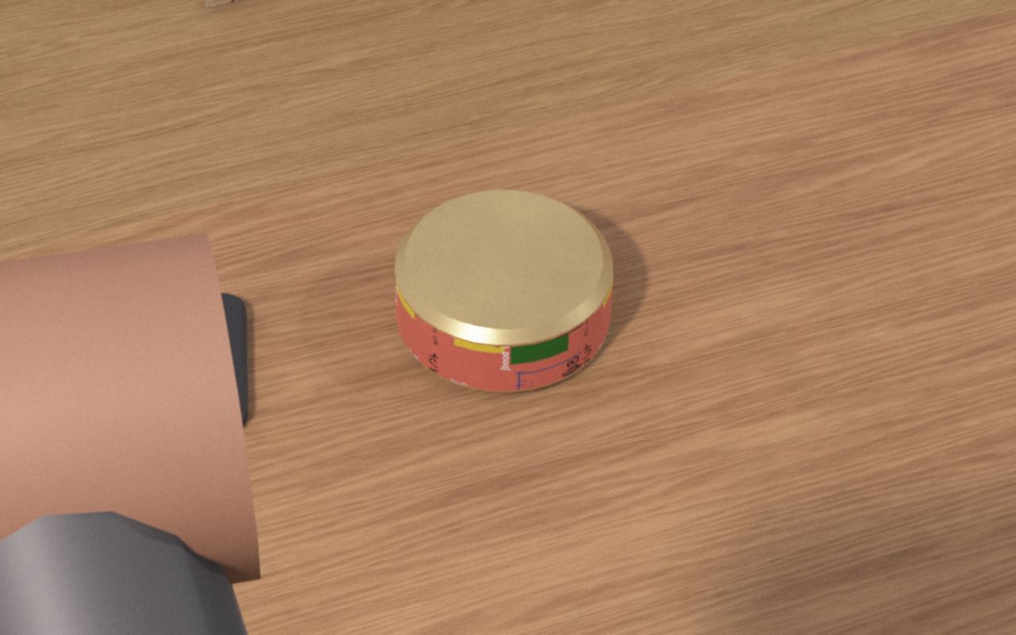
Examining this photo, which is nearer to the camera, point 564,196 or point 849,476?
point 849,476

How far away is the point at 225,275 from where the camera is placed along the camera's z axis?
965 millimetres

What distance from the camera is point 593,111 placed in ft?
3.400

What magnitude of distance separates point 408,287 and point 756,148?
0.623 ft

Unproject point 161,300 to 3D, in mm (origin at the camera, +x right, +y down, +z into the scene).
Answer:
(-57, -3, 392)

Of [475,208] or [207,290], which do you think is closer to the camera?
[207,290]

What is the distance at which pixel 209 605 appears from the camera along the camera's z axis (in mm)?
390

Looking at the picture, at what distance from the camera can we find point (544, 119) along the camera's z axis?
2094 millimetres

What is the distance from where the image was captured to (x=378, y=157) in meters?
2.057

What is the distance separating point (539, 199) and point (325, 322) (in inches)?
3.85

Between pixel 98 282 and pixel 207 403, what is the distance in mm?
29

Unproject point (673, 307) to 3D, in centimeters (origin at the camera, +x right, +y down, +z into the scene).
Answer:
(6.6, -0.4, 95.5)

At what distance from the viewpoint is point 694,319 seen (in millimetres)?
950

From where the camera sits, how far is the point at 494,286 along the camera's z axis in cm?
91.3

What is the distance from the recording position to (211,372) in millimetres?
387

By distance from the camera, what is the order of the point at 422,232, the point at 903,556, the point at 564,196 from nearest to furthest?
the point at 903,556 < the point at 422,232 < the point at 564,196

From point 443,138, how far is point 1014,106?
107.2 cm
